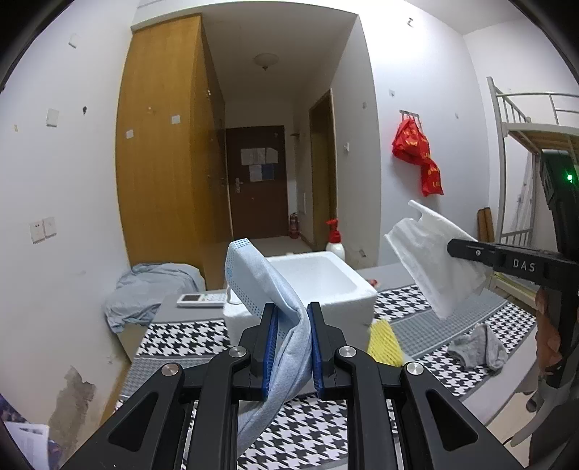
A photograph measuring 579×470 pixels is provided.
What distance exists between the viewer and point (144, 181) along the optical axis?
120.0 cm

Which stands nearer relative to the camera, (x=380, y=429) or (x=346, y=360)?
(x=380, y=429)

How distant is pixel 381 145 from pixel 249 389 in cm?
162.7

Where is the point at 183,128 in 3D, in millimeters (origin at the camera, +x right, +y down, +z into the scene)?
(-695, -799, 1155)

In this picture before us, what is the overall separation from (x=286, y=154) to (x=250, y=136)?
0.736 metres

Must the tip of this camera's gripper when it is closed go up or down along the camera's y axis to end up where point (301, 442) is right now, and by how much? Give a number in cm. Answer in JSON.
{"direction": "down", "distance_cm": 20.5}

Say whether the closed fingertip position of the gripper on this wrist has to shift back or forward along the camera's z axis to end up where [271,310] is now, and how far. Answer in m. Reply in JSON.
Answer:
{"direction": "back", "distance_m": 0.024}

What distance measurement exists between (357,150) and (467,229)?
138.0 cm

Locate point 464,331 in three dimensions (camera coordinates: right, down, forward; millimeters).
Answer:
(372, 170, 348)

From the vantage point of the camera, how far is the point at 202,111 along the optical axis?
1.485 metres

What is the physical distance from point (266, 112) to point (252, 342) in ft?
13.769

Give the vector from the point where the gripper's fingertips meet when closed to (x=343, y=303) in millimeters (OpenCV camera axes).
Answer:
(59, 23, 107)

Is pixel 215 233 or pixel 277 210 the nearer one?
pixel 215 233

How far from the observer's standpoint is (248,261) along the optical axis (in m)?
0.129

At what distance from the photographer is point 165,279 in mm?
1207

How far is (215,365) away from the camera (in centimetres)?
6.6

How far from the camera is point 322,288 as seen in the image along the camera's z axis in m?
0.388

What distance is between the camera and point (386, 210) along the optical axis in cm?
148.2

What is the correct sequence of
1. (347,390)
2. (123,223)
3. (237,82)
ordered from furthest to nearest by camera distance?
(237,82) → (123,223) → (347,390)

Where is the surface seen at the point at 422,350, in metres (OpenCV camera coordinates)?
(0.245, 0.183, 0.334)

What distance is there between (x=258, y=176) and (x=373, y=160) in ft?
8.702

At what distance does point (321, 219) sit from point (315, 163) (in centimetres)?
76.4

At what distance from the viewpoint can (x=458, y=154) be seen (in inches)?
57.73

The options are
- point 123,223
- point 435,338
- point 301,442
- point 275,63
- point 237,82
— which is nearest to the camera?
point 301,442

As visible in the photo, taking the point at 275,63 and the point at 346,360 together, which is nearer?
the point at 346,360

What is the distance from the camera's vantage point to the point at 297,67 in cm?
211.2

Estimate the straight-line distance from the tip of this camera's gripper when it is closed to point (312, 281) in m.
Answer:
0.269
